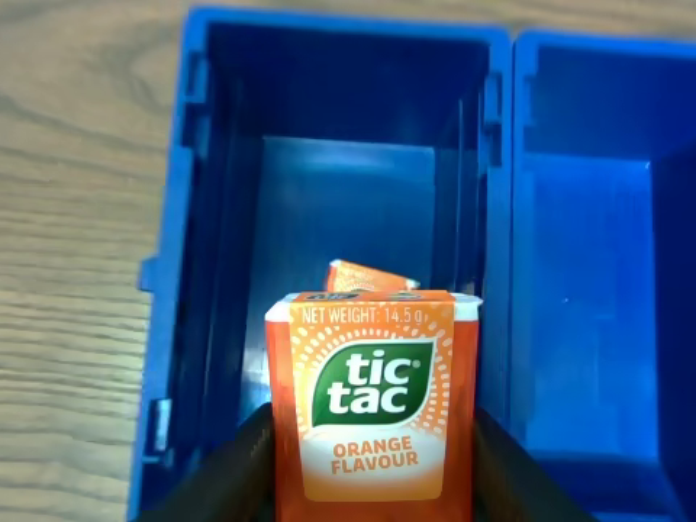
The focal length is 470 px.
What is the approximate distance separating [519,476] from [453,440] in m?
0.02

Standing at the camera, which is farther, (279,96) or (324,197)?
(324,197)

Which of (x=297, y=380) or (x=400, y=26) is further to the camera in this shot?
(x=400, y=26)

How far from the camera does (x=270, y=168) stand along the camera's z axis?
0.708ft

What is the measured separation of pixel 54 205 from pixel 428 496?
217mm

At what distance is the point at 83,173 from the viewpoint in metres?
0.22

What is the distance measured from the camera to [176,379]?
0.13m

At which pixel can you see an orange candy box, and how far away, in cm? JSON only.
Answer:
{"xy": [374, 406], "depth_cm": 7.7}

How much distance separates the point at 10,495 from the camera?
0.20 m

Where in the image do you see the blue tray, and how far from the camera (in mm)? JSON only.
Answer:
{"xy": [200, 218], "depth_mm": 146}

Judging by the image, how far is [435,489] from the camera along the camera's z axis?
0.07m

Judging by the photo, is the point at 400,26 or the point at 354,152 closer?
the point at 400,26

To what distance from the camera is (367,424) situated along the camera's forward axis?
3.04 inches

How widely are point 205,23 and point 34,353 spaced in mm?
162

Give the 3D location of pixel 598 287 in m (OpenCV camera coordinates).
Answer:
(0.113, 0.012, 0.207)

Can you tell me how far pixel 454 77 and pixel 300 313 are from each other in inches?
4.60

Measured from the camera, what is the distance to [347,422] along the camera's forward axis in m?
0.08

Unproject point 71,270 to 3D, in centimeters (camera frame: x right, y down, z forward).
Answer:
(-12.5, 0.4, 21.6)

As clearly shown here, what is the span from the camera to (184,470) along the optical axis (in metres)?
0.14
